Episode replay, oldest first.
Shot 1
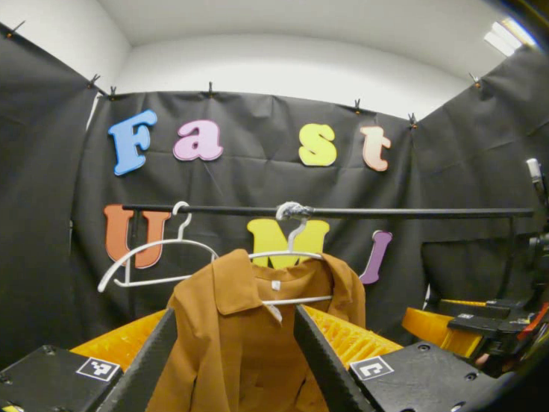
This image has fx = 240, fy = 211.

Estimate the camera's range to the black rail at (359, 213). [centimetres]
34.8 cm
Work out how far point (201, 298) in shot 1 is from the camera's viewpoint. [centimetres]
29.4 cm
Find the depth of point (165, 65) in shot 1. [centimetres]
155.1 cm
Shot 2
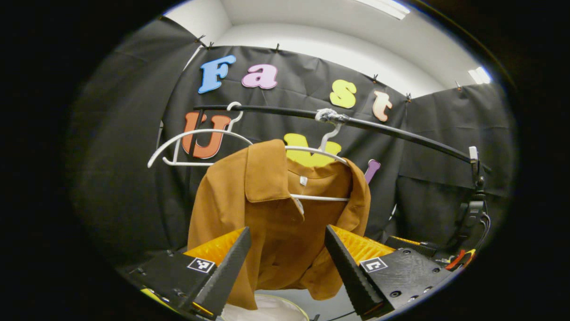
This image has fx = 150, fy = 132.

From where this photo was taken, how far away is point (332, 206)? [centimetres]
27.5 cm
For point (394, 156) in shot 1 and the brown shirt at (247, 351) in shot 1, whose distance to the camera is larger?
Point (394, 156) in shot 1
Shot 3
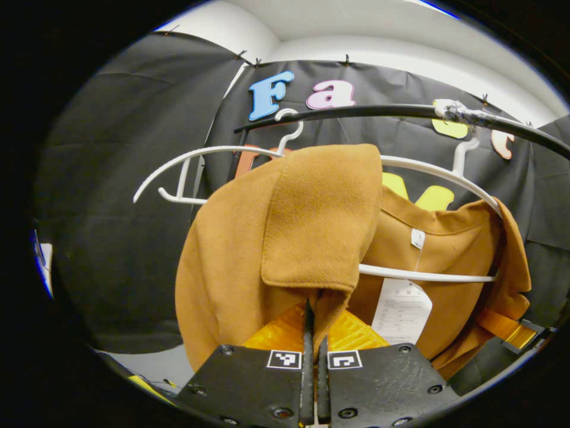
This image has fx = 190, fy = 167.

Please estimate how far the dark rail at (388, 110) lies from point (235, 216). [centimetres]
18.0 cm
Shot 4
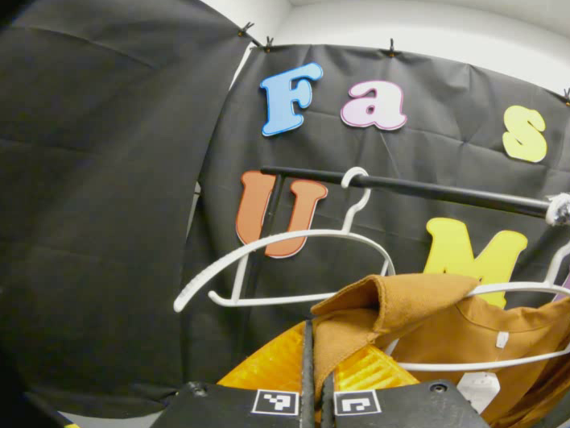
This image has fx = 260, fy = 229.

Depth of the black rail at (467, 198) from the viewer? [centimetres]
19.2 cm
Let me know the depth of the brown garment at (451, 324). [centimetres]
15.4 cm
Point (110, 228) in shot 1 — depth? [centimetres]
80.9 cm
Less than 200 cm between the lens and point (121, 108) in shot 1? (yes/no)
Yes
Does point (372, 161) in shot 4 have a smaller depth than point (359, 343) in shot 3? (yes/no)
No
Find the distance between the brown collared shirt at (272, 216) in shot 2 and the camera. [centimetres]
22.9 cm
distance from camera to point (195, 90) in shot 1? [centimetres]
104.1 cm
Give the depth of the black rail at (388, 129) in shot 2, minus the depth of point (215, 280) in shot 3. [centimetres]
10.9 cm
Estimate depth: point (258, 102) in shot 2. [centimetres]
77.7 cm
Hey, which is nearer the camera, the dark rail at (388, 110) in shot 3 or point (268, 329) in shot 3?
Point (268, 329) in shot 3
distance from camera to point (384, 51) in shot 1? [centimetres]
166.5 cm
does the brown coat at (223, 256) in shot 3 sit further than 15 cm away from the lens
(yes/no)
No
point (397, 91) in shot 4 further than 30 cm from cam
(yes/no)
Yes
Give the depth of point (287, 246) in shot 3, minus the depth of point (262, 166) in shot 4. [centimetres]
-76.7 cm
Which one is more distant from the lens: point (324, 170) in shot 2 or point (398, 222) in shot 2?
Point (398, 222) in shot 2
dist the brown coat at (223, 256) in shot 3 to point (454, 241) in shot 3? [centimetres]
17.6 cm
